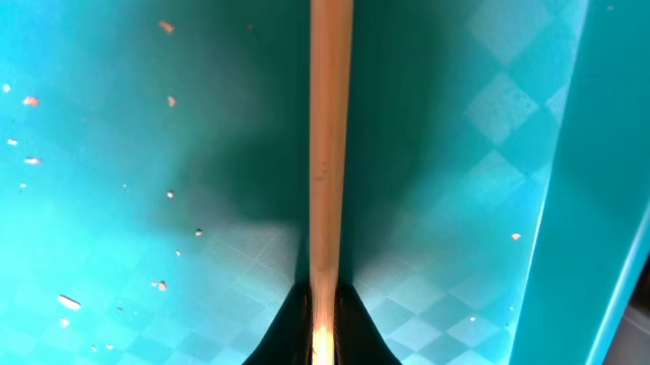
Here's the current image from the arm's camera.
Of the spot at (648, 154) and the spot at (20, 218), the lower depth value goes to the spot at (648, 154).
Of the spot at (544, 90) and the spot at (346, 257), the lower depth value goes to the spot at (544, 90).
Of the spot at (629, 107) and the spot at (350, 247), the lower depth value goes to the spot at (629, 107).
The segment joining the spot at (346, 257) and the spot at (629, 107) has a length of 2.7 inches.
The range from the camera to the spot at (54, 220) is 3.4 inches.
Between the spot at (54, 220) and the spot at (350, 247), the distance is 3.1 inches.
